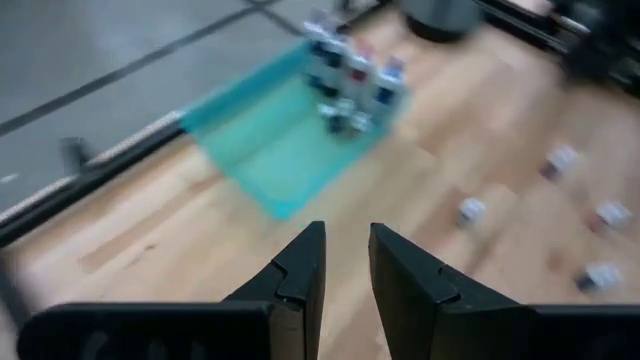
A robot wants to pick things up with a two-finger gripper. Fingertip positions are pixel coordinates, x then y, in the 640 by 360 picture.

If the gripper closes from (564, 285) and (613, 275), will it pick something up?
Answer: Yes

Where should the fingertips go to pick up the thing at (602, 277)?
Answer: [[572, 269], [604, 293]]

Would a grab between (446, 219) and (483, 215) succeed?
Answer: Yes

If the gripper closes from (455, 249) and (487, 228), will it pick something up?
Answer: No

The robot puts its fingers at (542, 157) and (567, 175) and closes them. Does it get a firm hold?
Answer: Yes

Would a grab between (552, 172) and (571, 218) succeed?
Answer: No

